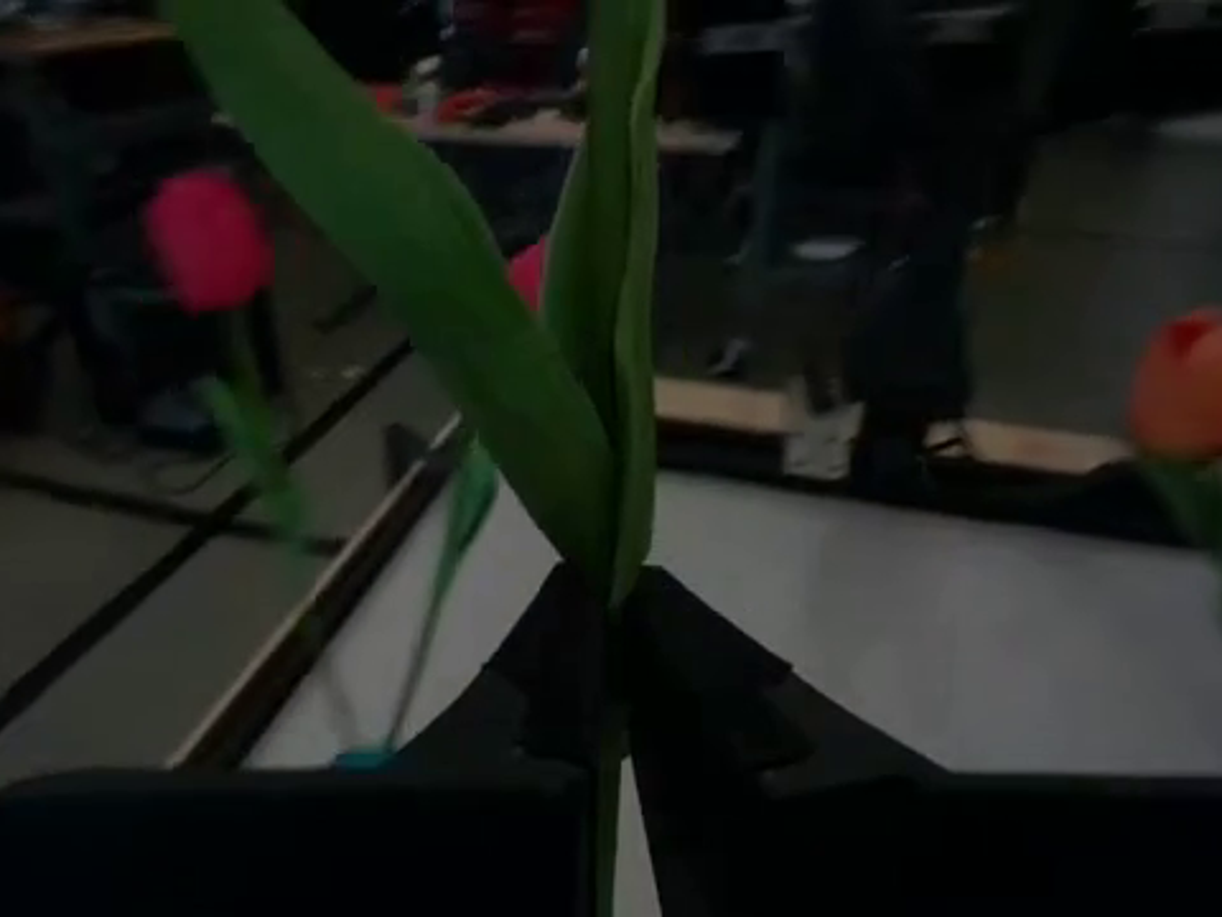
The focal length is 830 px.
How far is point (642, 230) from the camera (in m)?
0.099
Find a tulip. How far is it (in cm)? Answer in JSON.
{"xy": [1210, 385], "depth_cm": 22.9}
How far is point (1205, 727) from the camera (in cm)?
49.8
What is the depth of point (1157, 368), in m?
0.241
